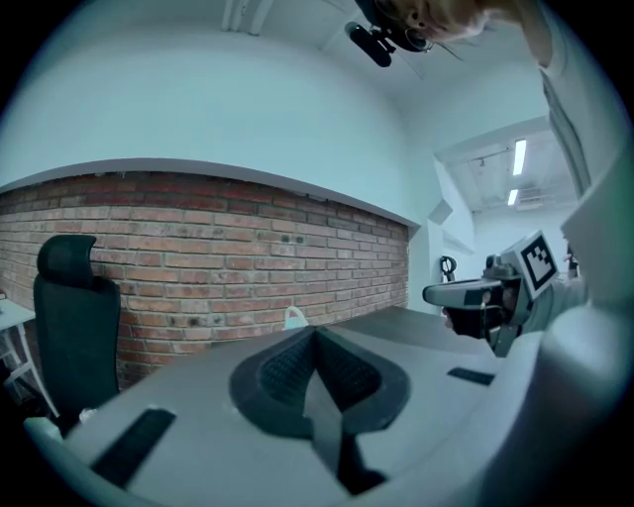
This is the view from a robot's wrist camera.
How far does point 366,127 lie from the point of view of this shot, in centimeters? About 85.0 centimeters from the camera.
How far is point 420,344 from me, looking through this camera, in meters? 0.487 meters from the camera.
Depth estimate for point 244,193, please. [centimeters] Looks like 58.4 centimeters.
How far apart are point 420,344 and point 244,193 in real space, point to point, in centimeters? The distance is about 98.1 centimeters.
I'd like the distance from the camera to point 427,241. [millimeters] Its depth is about 1079 millimeters.
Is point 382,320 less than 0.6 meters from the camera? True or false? false
